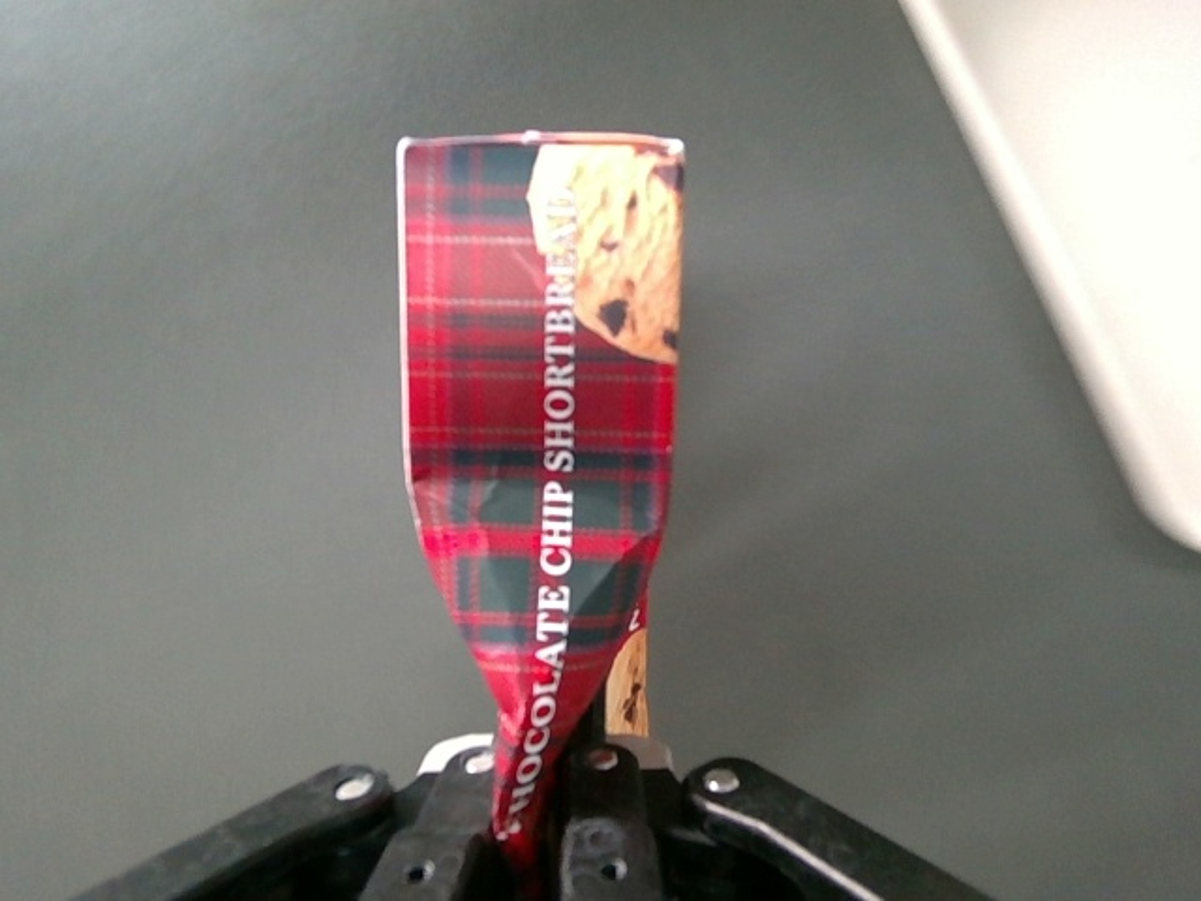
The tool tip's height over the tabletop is 89 millimetres.
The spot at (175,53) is 0 millimetres above the tabletop.
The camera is 247 millimetres above the tabletop.
